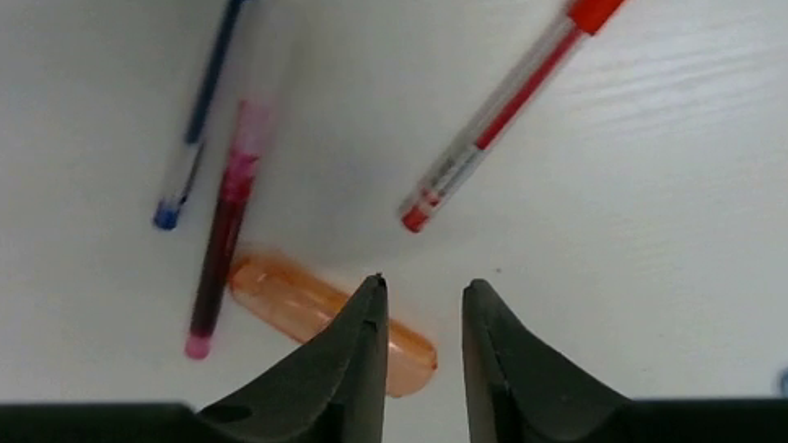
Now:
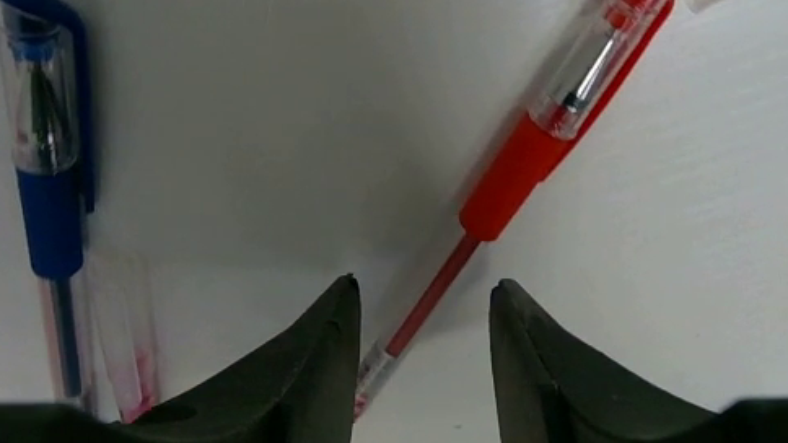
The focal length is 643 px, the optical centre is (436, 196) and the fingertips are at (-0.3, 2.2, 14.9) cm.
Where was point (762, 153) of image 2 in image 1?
out of view
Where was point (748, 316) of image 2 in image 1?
[762, 183]
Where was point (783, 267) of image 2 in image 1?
out of view
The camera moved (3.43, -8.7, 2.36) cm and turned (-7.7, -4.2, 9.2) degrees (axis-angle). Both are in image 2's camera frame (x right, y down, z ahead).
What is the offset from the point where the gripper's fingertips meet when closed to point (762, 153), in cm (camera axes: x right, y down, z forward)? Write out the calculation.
In image 1: out of view, so can't triangulate
Depth ≈ 14.5 cm
Right of the camera = (x − centre x) × depth / focal length = (762 − 436) × 14.5 / 643 = 7.4 cm
Down from the camera = (y − centre y) × depth / focal length = (153 − 196) × 14.5 / 643 = -1.0 cm
Offset = (right, down, depth) − fingertips = (7.4, -1.0, 14.5) − (-0.3, 2.2, 14.9) = (7.7, -3.2, -0.4) cm
Between the fingers? no
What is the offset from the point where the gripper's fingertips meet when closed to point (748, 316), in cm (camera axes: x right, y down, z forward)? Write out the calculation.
In image 1: (762, 183)
Lens distortion: small
With the camera's turn undone = (762, 183) rotated by (7.7, 4.2, -9.2) degrees = (816, 34)
Shift in y = 34 − 316 = -282 px
Pixels from centre = 34 − 196 = -162 px
Depth = (focal length × move down − pixels from centre × move ahead) / shift = (643 × (-8.7) − (-162) × 2.36) / (-282) = (-5594.1 − (-382.32)) / (-282) = -5211.78 / (-282) = 18.5 cm
Right of the camera = (x − centre x) × depth / focal length = (748 − 436) × 18.5 / 643 = 9.0 cm
Down from the camera = (y − centre y) × depth / focal length = (316 − 196) × 18.5 / 643 = 3.5 cm
Offset = (right, down, depth) − fingertips = (9.0, 3.5, 18.5) − (-0.3, 2.2, 14.9) = (9.3, 1.3, 3.6) cm
Between the fingers? no
